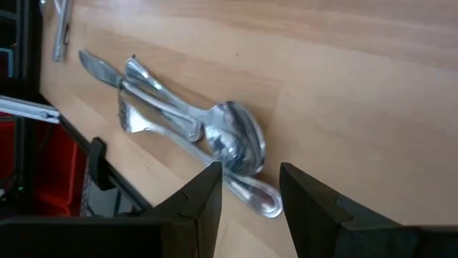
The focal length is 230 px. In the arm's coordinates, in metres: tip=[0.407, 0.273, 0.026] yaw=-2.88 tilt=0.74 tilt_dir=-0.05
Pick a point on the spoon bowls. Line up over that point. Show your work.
Spoon bowls: pixel (236, 143)
Going straight down, the gripper lands at: (282, 157)
Gap right in the image ≈ -0.024 m
Gap up in the image ≈ 0.006 m
Image right, in the arm's axes = (cos(yaw), sin(yaw)) = (cos(-2.88), sin(-2.88)) = (-0.966, -0.259)
Image up, in the arm's axes = (-sin(yaw), cos(yaw)) = (0.259, -0.966)
Move = gap right * image right + gap up * image up = -0.024 * (-0.966, -0.259) + 0.006 * (0.259, -0.966) = (0.025, 0.000) m
Goal = tip + move = (0.407, 0.273) + (0.025, 0.000) = (0.432, 0.273) m
Distance to move = sqrt(0.025^2 + 0.000^2) = 0.025 m
Already lined up (within 0.02 m)? 0.025 >= 0.02, so no
